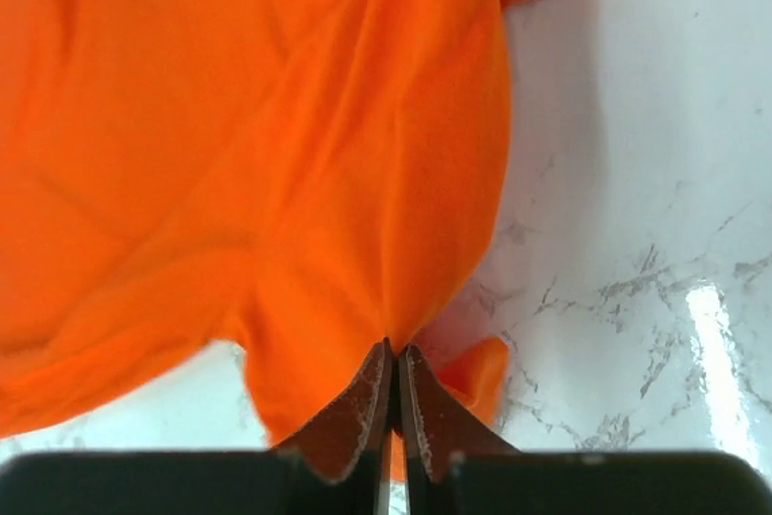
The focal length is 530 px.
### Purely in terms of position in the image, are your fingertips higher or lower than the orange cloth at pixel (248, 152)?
The fingertips are lower in the image.

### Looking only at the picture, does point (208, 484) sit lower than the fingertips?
Yes.

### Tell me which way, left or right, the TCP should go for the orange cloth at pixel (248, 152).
Should be left.

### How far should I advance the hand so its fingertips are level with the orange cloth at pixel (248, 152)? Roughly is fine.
0.12 m.

